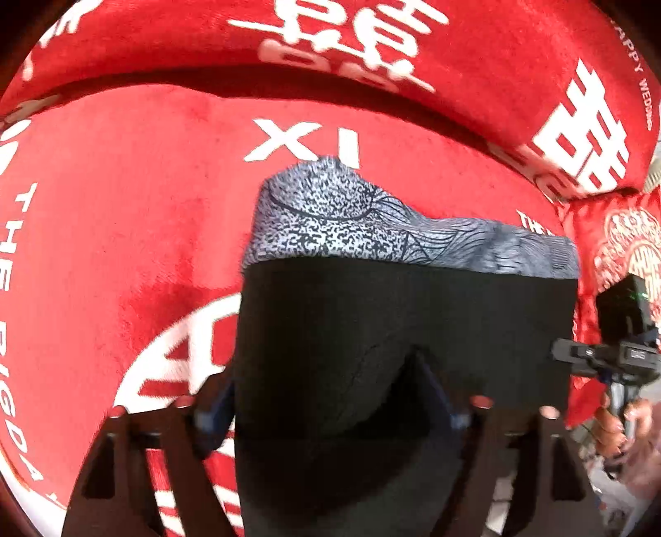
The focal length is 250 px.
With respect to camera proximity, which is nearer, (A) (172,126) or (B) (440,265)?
(B) (440,265)

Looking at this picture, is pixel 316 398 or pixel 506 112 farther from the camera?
pixel 506 112

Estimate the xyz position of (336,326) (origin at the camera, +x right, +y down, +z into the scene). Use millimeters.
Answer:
(1, 16, 89)

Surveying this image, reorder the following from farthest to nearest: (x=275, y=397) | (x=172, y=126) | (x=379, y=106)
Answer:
(x=379, y=106)
(x=172, y=126)
(x=275, y=397)

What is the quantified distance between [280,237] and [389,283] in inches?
1.80

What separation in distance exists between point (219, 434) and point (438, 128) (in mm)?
360

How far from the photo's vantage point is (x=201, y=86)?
181mm

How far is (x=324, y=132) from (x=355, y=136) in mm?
31

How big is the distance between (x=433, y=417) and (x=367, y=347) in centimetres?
3.9

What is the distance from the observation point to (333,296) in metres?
0.090

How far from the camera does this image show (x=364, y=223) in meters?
0.096

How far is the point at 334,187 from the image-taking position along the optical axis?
0.096 m

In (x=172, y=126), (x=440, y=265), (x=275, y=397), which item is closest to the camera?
(x=275, y=397)

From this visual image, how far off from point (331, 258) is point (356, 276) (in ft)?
0.037

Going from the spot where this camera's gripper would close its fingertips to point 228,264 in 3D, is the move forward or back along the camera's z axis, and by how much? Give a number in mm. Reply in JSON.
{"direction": "forward", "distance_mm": 47}

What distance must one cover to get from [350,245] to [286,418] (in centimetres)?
6.7

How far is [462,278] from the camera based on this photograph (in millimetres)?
124

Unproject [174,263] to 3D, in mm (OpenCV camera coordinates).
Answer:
(-114, -13, 159)

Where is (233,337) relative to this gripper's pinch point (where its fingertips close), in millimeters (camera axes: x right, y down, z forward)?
(-69, 5, 35)

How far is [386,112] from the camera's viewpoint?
0.240m

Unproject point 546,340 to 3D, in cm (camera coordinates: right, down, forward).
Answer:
(17.1, 4.7, 14.5)

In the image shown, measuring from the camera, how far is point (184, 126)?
0.173 m

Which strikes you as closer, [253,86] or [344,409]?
[344,409]

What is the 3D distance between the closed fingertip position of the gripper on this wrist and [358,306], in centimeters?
4.6

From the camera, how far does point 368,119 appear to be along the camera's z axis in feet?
0.757

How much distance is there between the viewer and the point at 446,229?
4.45 inches

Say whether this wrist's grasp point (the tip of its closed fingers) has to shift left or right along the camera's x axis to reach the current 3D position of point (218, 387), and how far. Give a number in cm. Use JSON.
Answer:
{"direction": "left", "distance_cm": 4.1}
